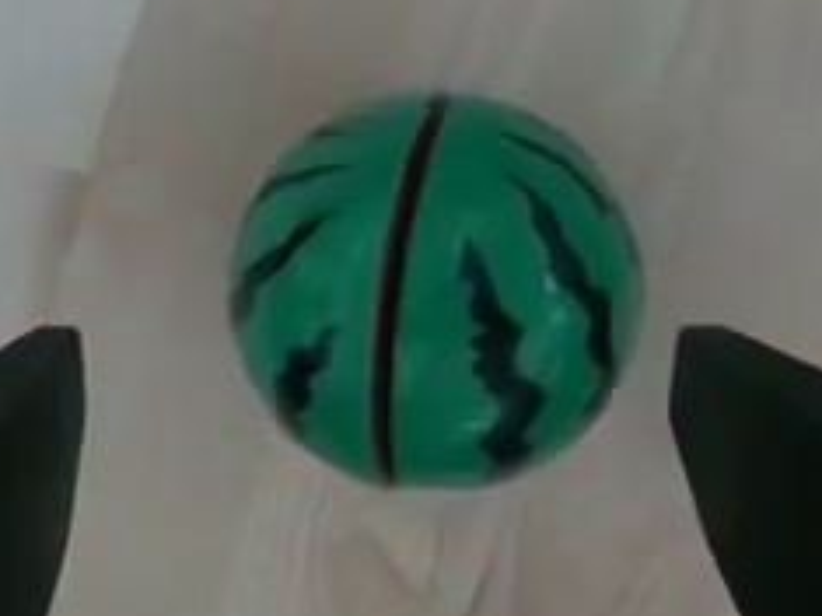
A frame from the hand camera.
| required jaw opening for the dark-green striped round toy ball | 6.1 centimetres |
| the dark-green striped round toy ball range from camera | 15.6 centimetres |
